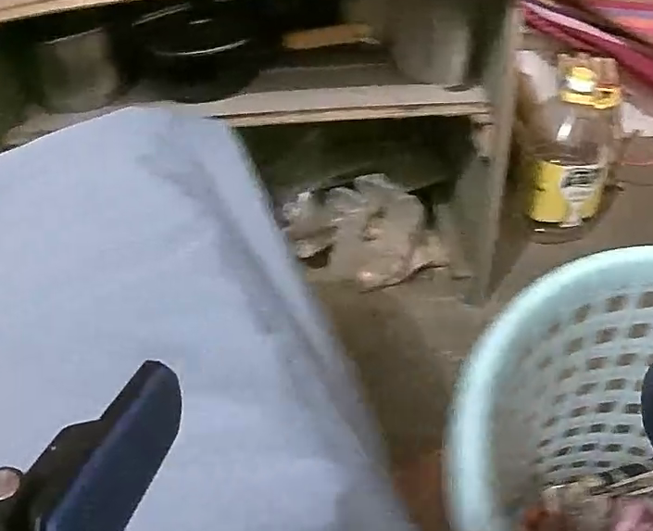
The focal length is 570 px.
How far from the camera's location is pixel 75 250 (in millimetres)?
324

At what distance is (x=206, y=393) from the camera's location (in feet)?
0.811

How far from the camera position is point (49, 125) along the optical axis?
74.8 cm

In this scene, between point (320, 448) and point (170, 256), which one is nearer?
point (320, 448)

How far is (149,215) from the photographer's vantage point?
0.344 m

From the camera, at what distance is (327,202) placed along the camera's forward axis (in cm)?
89.5

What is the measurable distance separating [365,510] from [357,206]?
71.3 cm

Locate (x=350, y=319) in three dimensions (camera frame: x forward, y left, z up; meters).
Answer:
(0.948, -0.039, -0.089)

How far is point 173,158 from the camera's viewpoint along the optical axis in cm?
39.6

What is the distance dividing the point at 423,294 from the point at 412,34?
1.452ft

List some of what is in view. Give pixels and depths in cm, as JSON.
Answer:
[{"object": "light blue tabletop", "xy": [38, 267], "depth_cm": 31.4}, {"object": "desk", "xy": [84, 267], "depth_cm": 31.2}]

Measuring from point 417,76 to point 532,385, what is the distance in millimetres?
584

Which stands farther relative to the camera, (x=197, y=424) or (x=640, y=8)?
(x=640, y=8)

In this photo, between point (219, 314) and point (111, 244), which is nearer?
point (219, 314)

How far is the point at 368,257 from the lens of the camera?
956 millimetres

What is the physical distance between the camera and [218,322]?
0.911 feet

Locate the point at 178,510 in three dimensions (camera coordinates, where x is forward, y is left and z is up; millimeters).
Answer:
(206, 60, -96)

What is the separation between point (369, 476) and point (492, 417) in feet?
0.178
